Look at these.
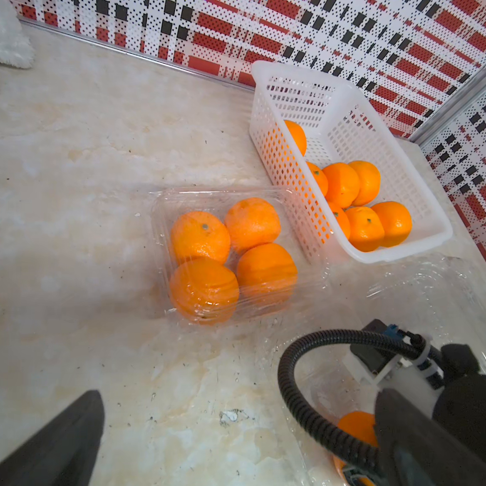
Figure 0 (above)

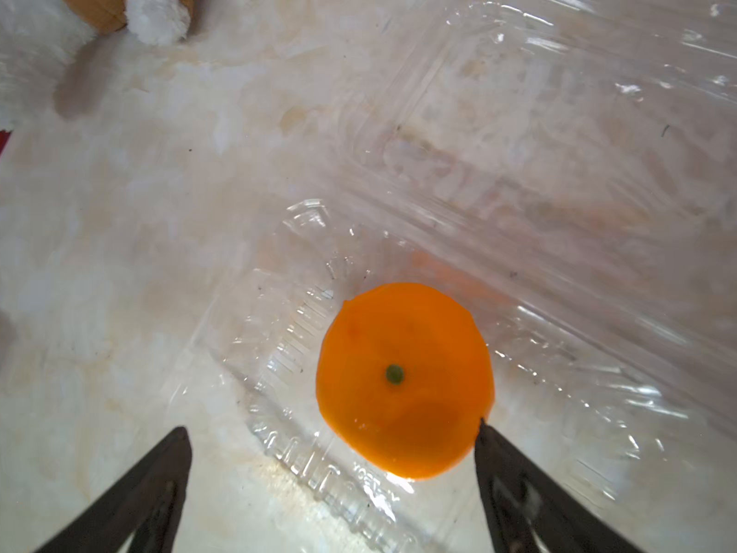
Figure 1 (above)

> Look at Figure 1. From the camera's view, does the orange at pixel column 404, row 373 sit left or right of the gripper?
Right.
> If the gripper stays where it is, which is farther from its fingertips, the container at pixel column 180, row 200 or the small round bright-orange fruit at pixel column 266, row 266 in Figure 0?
The container.
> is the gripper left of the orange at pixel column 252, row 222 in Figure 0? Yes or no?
Yes.
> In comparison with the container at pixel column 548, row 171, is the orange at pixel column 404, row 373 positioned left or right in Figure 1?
Left.
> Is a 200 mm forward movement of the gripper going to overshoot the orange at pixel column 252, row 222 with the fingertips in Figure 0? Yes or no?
No.
